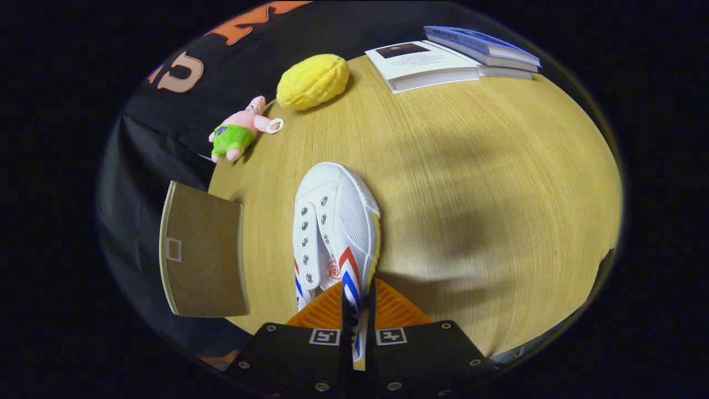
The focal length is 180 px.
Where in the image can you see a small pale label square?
(174,250)

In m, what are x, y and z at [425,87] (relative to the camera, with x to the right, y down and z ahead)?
(0.098, -0.205, 0.203)

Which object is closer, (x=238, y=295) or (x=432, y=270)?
(x=432, y=270)

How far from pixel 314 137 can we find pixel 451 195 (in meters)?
0.23

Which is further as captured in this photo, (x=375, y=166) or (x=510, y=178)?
(x=375, y=166)

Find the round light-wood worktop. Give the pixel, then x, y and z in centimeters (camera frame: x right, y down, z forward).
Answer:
[471,166], at (11.2, -4.6, 15.4)

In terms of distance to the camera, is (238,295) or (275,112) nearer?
(238,295)

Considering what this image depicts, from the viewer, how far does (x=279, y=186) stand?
280 mm

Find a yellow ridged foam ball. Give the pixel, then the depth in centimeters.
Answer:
(313, 80), 22.6 centimeters

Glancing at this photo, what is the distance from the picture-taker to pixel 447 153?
17.0 cm

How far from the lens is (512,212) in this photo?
12.4 cm

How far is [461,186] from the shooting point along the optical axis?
0.15m

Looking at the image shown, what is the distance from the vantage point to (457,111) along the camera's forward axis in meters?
0.17

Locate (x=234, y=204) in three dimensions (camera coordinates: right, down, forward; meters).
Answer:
(-0.250, -0.006, 0.300)

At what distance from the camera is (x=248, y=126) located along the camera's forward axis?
347mm

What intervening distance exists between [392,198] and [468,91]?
8.46 inches

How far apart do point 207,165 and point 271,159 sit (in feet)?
2.71

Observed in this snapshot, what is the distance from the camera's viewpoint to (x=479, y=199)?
143 millimetres

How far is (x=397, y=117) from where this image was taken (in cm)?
21.2

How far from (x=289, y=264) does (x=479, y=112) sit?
33.5 centimetres
